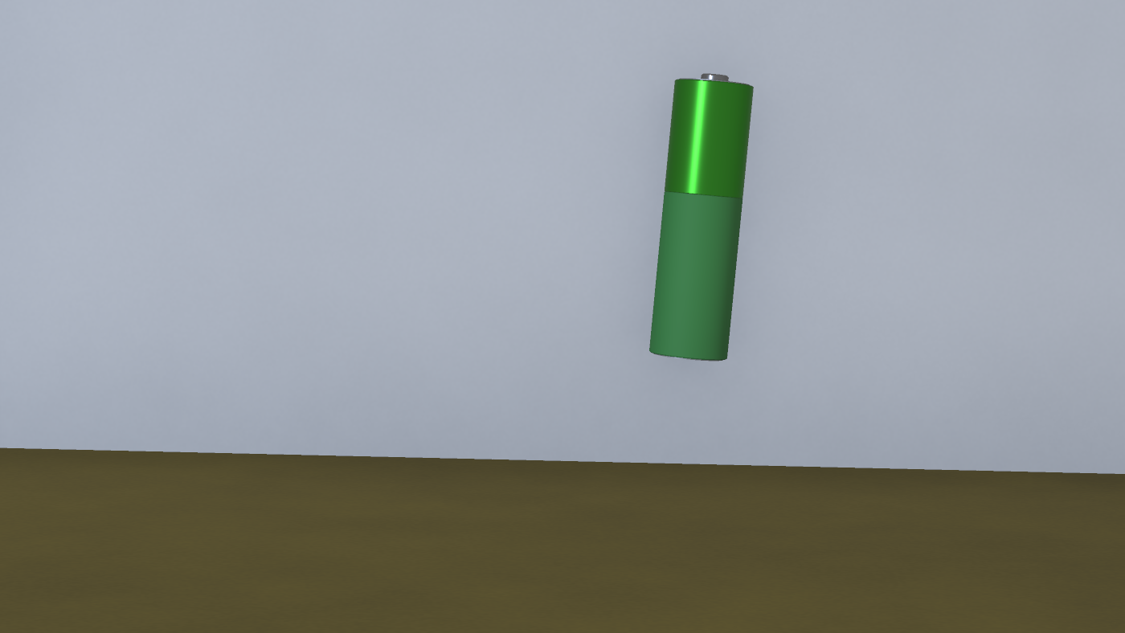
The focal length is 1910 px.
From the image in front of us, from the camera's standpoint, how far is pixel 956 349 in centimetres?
35.6

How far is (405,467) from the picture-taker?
1.132 feet

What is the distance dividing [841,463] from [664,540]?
8.7cm

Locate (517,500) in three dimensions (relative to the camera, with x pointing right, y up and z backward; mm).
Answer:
(-7, -30, -311)

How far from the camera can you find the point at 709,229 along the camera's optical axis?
13.40 inches

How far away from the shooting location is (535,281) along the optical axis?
355mm

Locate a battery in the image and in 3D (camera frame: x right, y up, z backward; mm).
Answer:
[701,218], at (25, 18, -340)

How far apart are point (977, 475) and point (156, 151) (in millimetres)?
163

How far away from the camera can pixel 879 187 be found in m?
0.354

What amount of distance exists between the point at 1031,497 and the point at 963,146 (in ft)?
0.223

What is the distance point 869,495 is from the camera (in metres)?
0.326

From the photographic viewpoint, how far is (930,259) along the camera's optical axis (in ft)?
1.165

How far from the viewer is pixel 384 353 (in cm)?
35.6

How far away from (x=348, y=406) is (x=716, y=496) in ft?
0.250

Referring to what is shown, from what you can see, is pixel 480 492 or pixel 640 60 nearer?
pixel 480 492

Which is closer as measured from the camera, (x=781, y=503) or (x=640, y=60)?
(x=781, y=503)

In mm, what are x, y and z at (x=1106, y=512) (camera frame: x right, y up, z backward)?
(89, -32, -314)
